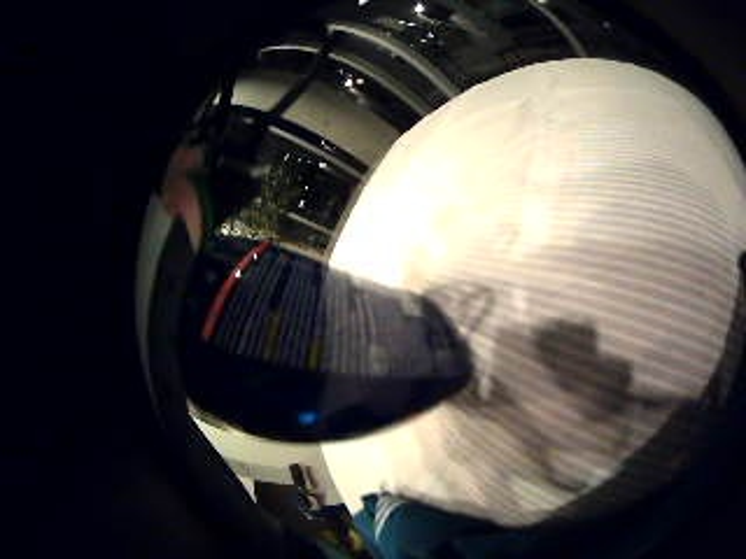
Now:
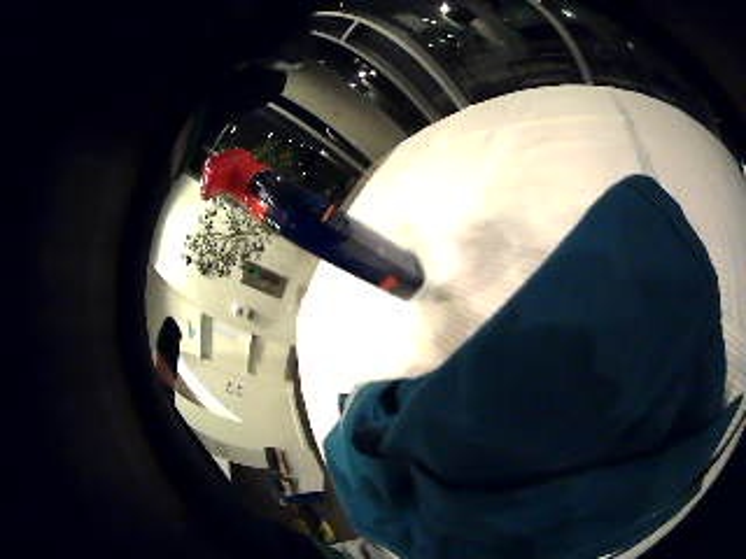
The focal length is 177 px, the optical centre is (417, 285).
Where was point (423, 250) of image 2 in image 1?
[461, 301]
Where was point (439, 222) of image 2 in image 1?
[485, 244]
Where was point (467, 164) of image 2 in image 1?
[506, 142]
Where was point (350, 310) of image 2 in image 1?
hidden
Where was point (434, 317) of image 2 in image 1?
[498, 449]
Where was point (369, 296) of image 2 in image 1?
hidden
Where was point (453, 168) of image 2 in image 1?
[483, 151]
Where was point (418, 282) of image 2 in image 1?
[463, 380]
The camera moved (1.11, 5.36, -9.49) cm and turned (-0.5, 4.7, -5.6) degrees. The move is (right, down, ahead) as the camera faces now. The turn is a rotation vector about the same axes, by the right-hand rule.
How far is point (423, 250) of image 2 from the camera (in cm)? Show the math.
Same point in image 1: (461, 301)
Lens distortion: small
Without the rotation = (461, 301) rotated by (0.5, -4.7, 5.6) degrees = (444, 303)
Parallax in y = 303 - 250 = 53 px
Pixels from centre = 303 - 285 = 18 px
Depth = (focal length * move down - pixels from centre * move ahead) / parallax = (177 * 5.36 - 18 * (-9.49)) / 53 = (948.72 - (-170.82)) / 53 = 1119.54 / 53 = 21.1 cm
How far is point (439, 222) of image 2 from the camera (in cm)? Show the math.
Same point in image 1: (485, 244)
Lens distortion: small
Without the rotation = (485, 244) rotated by (0.5, -4.7, 5.6) degrees = (473, 250)
Parallax in x = 473 - 439 = 34 px
Pixels from centre = 473 - 417 = 56 px
Depth = (focal length * move right - pixels from centre * move ahead) / parallax = (177 * 1.11 - 56 * (-9.49)) / 34 = (196.47 - (-531.44)) / 34 = 727.91 / 34 = 21.4 cm
